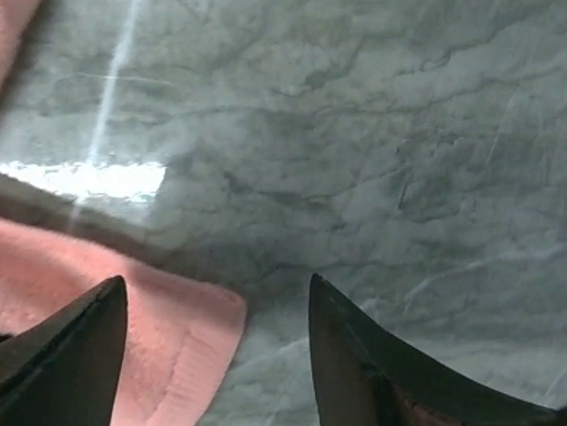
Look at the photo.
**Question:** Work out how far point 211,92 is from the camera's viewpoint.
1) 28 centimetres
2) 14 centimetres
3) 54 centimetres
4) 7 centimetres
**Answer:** 2) 14 centimetres

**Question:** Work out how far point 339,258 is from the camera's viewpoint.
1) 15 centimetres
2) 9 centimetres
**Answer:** 1) 15 centimetres

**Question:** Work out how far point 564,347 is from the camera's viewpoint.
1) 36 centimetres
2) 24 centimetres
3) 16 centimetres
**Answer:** 3) 16 centimetres

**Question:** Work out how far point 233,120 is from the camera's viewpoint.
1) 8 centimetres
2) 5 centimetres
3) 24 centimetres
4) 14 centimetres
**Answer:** 4) 14 centimetres

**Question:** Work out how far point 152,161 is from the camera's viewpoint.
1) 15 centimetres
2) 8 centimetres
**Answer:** 1) 15 centimetres

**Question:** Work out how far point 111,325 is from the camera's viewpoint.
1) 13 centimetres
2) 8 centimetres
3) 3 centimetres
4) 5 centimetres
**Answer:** 1) 13 centimetres

